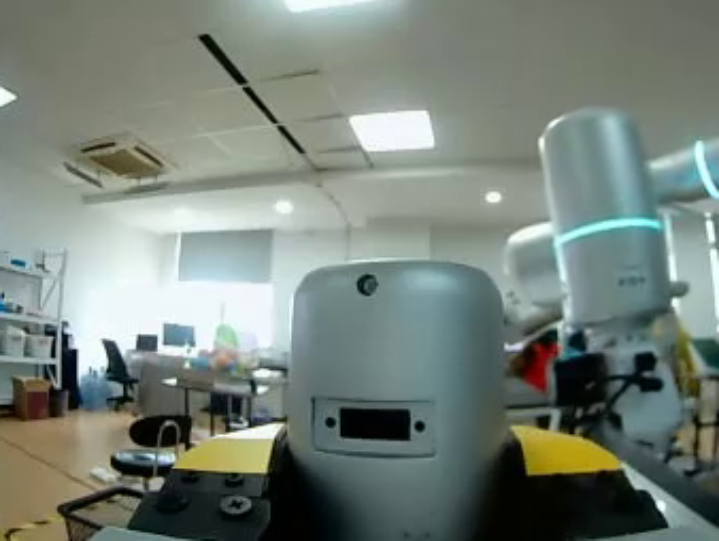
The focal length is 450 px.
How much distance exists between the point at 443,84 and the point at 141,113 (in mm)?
2314

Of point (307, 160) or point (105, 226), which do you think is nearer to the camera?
point (307, 160)

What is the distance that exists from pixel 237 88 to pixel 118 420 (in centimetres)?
349.2

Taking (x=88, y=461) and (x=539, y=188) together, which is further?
(x=539, y=188)

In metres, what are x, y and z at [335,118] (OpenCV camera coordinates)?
(-0.201, -1.155, 3.305)

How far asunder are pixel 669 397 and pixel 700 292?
5714 millimetres

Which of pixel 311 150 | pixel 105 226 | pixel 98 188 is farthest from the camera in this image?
pixel 105 226

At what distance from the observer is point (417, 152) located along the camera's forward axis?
387.3cm

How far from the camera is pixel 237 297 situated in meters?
5.435

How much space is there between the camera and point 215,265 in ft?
18.217

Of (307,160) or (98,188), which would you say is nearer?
(307,160)

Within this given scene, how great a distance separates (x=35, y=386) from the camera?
342.0 centimetres

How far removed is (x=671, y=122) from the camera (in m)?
2.887

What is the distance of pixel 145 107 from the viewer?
3.009 meters

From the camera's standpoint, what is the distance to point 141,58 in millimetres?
2414

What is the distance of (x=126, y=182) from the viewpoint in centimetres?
461.1

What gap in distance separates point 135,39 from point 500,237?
4.360 m

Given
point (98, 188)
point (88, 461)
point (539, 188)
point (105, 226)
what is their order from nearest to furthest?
point (88, 461) → point (539, 188) → point (98, 188) → point (105, 226)

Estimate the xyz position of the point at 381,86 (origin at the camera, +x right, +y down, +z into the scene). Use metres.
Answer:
(0.134, -1.234, 2.853)

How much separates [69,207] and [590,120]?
5723mm

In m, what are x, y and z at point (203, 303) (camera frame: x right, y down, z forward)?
(-1.986, 0.436, 5.483)

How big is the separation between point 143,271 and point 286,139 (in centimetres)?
337.2

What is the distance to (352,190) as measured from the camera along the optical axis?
4.537 meters
